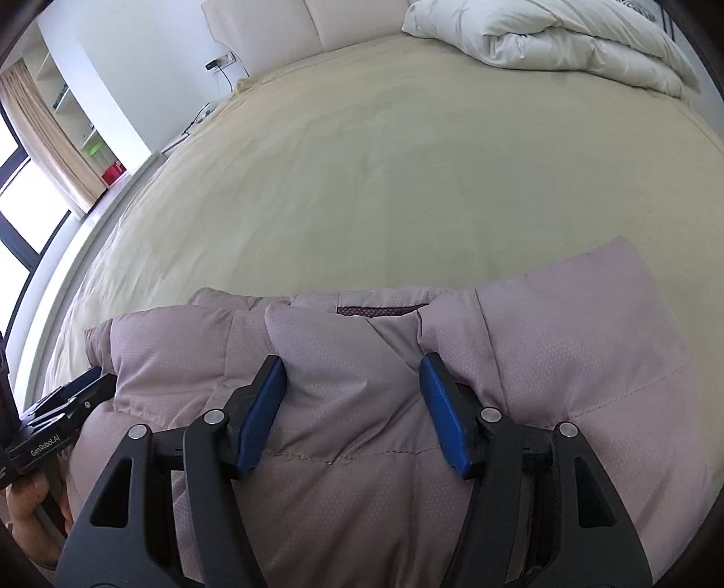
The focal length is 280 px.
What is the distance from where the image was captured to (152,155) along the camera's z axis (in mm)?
1206

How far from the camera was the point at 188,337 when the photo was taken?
6.02 inches

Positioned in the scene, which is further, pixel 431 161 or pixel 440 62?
pixel 440 62

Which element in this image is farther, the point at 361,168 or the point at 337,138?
the point at 337,138

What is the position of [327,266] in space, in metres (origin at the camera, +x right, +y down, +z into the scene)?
(-0.017, -0.016, 0.174)

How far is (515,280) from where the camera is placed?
0.133 meters

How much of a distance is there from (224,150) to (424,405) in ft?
1.566

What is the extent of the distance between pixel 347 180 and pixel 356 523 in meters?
0.234

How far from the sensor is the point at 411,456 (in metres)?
0.102

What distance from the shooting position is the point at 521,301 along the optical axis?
0.404ft

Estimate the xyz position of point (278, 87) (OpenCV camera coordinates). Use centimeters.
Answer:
(-22.0, -59.3, 63.4)

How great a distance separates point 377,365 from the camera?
122 millimetres

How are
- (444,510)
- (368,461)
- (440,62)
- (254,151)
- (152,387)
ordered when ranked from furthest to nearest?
(440,62) → (254,151) → (152,387) → (368,461) → (444,510)

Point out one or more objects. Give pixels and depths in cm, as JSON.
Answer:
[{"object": "jacket", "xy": [565, 326], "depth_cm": 10.3}]

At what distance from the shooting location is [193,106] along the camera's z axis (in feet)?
4.105

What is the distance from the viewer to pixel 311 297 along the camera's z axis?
0.523 feet

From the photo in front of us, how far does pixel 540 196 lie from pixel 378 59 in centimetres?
65.5

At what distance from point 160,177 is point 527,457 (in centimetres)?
73.4
